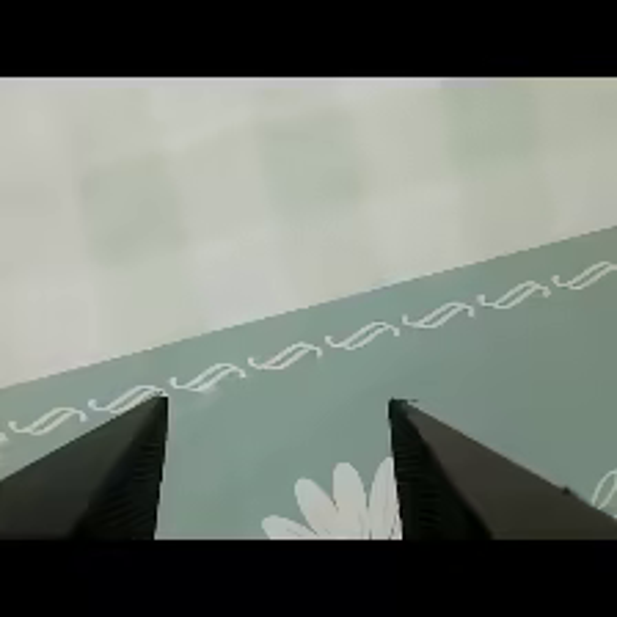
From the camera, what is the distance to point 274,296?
0.276 m

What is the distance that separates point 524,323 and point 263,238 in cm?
11.8

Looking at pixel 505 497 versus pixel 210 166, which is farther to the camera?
pixel 210 166

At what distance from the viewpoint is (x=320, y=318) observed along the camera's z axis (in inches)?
10.96

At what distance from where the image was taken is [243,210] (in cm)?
27.0

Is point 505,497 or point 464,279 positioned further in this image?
point 464,279

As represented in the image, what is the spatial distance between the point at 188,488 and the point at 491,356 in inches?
5.59

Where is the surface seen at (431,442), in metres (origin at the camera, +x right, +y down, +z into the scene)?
(0.021, 0.018, 0.097)

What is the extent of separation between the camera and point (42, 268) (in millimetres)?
268

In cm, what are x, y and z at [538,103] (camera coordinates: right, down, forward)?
(10.4, -8.9, 27.4)

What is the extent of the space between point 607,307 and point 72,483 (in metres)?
0.265

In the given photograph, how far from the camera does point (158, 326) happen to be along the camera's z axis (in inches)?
10.78

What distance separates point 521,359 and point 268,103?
0.500 feet

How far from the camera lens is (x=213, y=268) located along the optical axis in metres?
0.273

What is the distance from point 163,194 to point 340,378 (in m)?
0.106

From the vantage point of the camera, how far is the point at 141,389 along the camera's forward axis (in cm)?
27.6

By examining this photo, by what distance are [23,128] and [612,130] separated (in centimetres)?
24.1

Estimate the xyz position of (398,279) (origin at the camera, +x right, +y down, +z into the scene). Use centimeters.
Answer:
(4.6, -1.7, 27.9)

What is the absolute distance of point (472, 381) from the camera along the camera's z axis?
11.27 inches

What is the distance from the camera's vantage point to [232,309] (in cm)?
27.5
